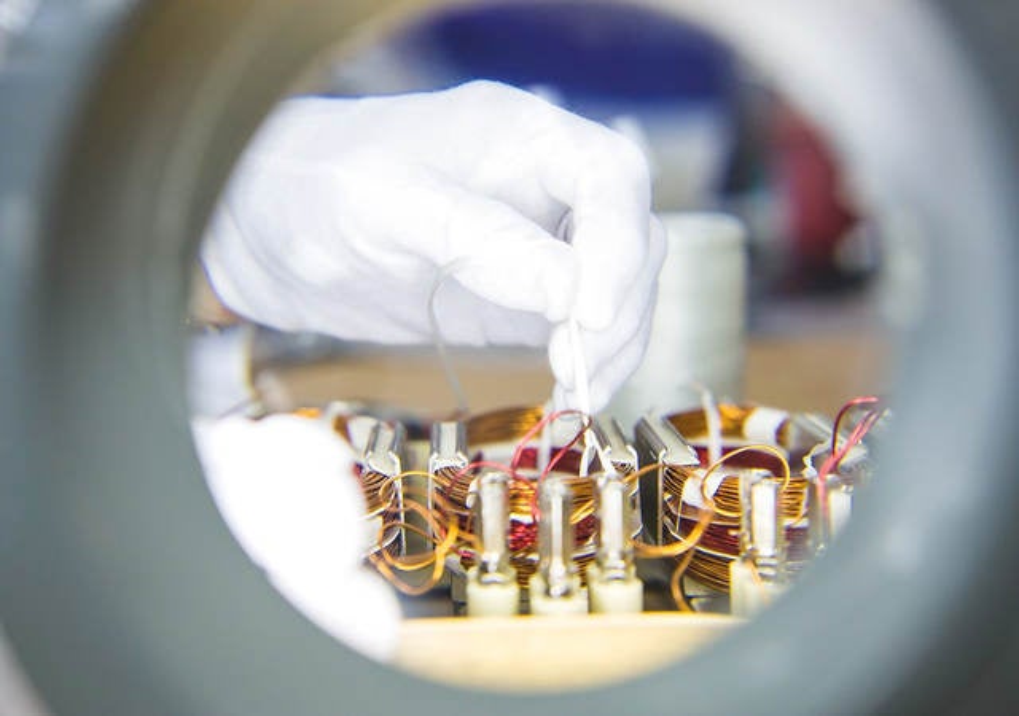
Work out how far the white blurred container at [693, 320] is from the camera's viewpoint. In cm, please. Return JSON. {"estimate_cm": 45.0}
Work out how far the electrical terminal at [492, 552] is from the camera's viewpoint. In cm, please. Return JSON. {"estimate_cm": 34.4}
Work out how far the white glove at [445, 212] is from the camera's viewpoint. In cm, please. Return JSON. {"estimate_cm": 37.3}
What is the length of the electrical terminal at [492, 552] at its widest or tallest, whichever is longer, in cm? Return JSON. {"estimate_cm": 3.4}
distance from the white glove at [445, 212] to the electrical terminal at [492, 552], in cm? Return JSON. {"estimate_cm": 9.0}
